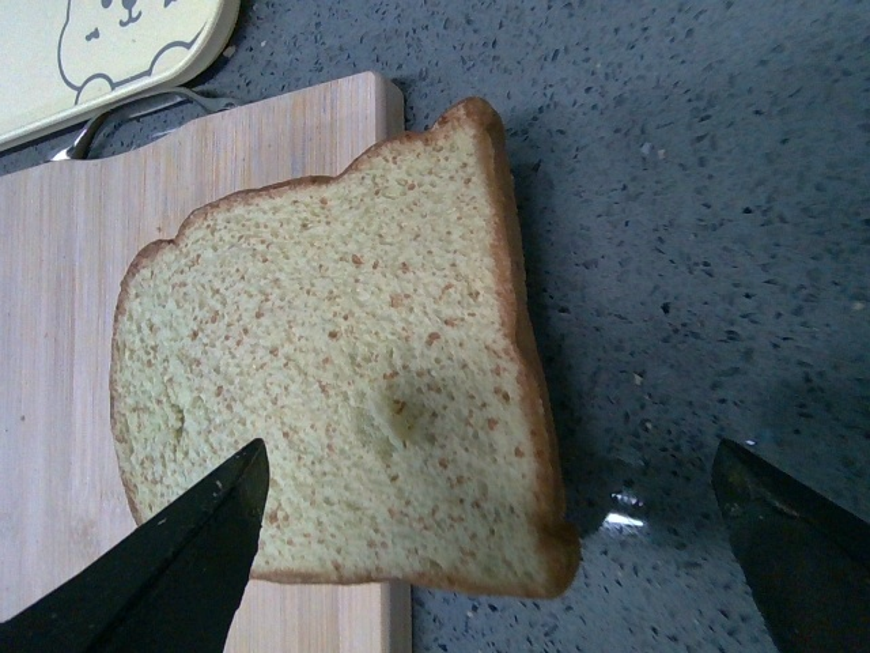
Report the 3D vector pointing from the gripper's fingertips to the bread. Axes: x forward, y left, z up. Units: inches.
(1.6, 1.3, 1.0)

